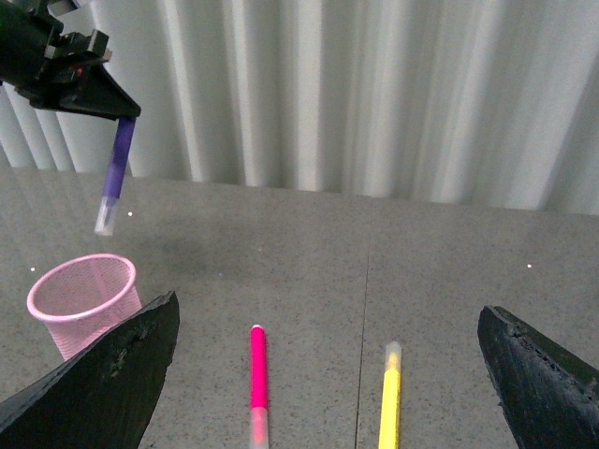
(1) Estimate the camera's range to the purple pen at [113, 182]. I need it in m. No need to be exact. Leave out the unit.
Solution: 0.35
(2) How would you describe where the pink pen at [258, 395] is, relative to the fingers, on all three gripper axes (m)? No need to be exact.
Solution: left 0.04, down 0.22 and forward 0.13
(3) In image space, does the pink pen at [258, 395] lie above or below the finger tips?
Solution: below
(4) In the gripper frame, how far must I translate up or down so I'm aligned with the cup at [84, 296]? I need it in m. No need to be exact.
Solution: down 0.17
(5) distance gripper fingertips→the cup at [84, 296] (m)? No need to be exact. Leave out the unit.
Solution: 0.34
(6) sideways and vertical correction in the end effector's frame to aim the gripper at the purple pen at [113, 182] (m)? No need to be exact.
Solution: left 0.19 and down 0.07
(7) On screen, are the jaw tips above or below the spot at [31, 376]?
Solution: above
